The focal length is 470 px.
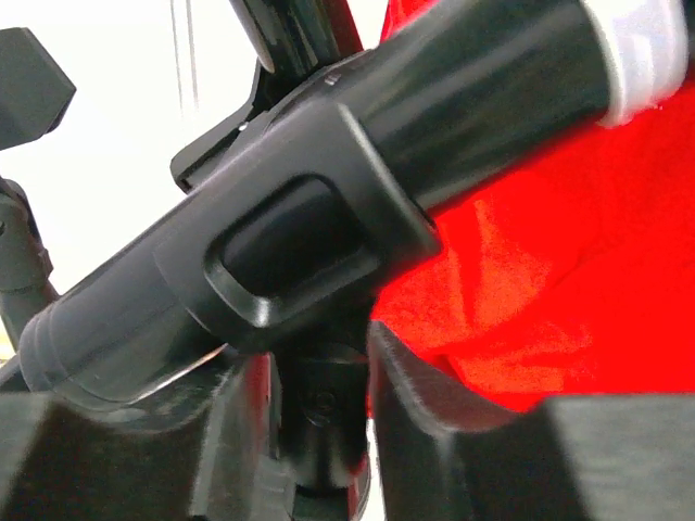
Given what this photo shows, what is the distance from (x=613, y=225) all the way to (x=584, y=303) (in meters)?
0.060

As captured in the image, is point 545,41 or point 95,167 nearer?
point 545,41

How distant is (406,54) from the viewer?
86 mm

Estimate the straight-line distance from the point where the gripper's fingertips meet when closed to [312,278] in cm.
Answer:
5.7

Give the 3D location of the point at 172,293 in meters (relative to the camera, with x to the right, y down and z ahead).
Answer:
(-0.036, 0.007, 0.093)

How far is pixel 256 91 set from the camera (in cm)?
16.5

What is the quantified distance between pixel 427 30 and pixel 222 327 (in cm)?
6.9

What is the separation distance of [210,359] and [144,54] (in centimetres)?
61.4

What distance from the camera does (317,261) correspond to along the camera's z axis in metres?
0.093

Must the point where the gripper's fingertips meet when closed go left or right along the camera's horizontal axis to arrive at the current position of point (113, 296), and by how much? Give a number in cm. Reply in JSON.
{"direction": "left", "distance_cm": 4.1}

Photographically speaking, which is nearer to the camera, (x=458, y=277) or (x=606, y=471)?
(x=606, y=471)

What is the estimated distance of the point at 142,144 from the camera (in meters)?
0.629

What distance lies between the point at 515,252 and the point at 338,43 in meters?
0.233

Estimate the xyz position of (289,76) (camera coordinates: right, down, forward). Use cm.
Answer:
(-2.0, -6.3, 15.9)

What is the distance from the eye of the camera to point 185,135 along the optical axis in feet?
2.260

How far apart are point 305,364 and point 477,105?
0.221 ft

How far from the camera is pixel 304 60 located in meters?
0.155

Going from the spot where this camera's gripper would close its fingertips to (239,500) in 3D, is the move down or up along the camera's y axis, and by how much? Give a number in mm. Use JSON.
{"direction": "down", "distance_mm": 32}

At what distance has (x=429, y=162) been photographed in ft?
0.288

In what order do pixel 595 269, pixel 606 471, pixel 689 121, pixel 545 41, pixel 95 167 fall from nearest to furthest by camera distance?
1. pixel 606 471
2. pixel 545 41
3. pixel 689 121
4. pixel 595 269
5. pixel 95 167

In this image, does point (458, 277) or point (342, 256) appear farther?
point (458, 277)

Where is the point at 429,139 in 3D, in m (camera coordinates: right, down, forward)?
(0.015, -0.022, 0.086)

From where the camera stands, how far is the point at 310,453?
0.118 metres

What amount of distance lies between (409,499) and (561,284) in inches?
12.08

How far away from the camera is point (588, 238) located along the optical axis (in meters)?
0.343

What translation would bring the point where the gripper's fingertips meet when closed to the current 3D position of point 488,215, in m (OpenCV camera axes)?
(0.108, -0.052, 0.186)

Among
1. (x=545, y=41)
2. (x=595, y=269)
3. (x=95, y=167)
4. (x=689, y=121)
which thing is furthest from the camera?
(x=95, y=167)
